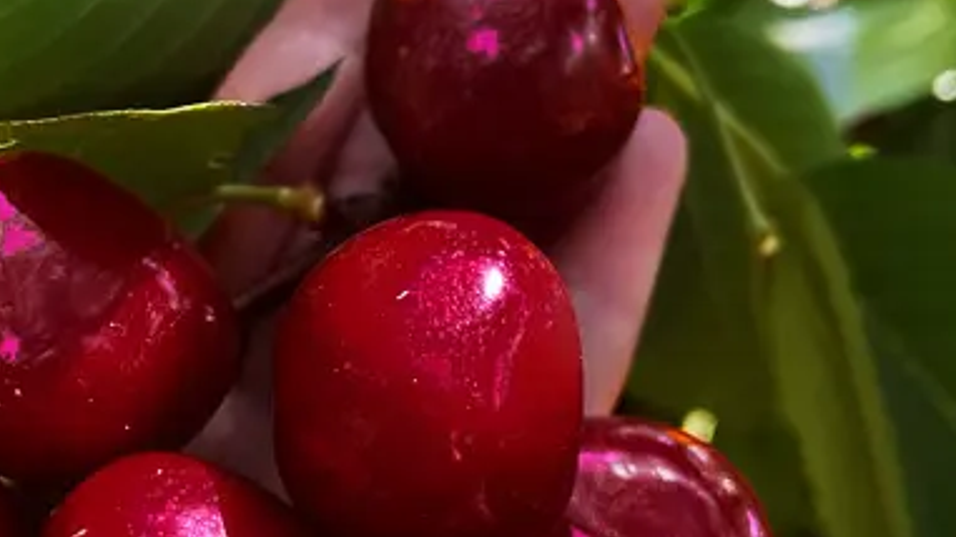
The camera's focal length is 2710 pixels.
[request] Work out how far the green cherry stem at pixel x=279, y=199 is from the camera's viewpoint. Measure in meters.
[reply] Its depth is about 0.213 meters.
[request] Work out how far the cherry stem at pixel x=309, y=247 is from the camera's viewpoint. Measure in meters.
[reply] Its depth is about 0.232 meters.
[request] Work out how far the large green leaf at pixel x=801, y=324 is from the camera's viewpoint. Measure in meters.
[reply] Its depth is about 0.239 meters.
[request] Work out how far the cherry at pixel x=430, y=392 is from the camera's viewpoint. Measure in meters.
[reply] Its depth is about 0.189 meters.
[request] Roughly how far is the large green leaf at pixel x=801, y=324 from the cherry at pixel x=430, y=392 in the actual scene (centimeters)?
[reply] ~6.1 centimeters
